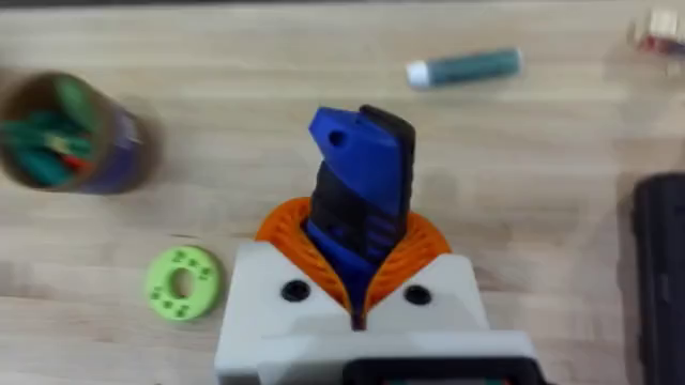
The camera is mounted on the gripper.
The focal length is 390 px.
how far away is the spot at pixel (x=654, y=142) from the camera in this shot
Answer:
46.2cm
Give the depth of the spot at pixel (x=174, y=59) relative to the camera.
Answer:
54.0cm
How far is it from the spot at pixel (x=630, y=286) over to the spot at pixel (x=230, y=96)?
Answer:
53.6cm
